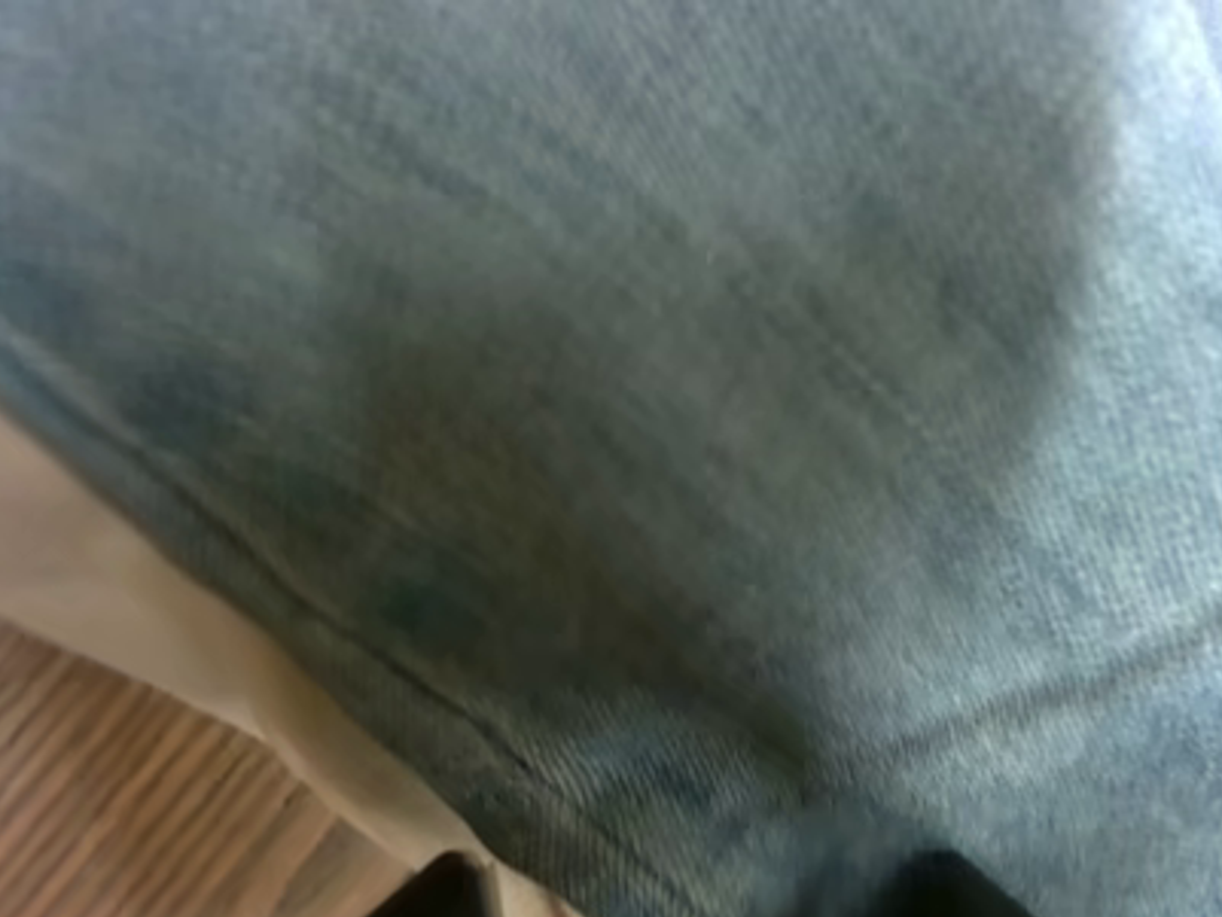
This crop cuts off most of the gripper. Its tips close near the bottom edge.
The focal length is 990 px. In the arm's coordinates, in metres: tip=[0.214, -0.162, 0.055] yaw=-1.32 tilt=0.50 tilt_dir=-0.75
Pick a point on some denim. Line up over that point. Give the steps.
Denim: at (635, 473)
Where the gripper would land: (696, 907)
Gap right in the picture ≈ -0.008 m
Gap up in the picture ≈ 0.042 m
Picture right, in the arm's axes = (cos(yaw), sin(yaw)) = (cos(-1.32), sin(-1.32)) = (0.248, -0.969)
Picture up, in the arm's axes = (-sin(yaw), cos(yaw)) = (0.969, 0.248)
Move = gap right · picture right + gap up · picture up = -0.008 · (0.248, -0.969) + 0.042 · (0.969, 0.248) = (0.039, 0.018) m
Goal = tip + move = (0.214, -0.162) + (0.039, 0.018) = (0.253, -0.144) m
Distance to move = √(0.039² + 0.018²) = 0.043 m
Lined up before the move (within 0.02 m)? 0.043 ≥ 0.02, so no
